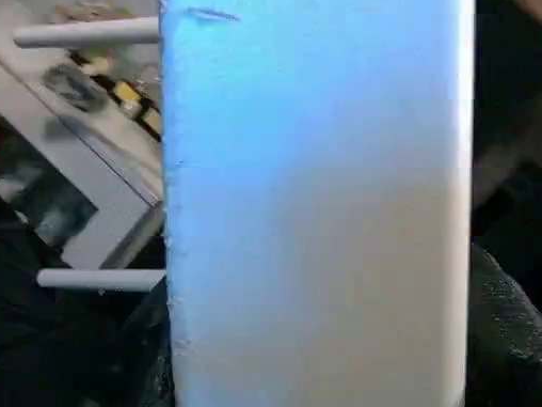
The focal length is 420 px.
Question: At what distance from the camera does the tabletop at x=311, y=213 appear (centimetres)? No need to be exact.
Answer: Around 6 centimetres.

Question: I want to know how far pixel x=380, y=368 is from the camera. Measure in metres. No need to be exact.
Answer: Around 0.06 metres.

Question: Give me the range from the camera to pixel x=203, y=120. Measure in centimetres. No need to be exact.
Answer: Estimated at 6 centimetres.

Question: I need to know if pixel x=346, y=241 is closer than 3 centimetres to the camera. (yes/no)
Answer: No.

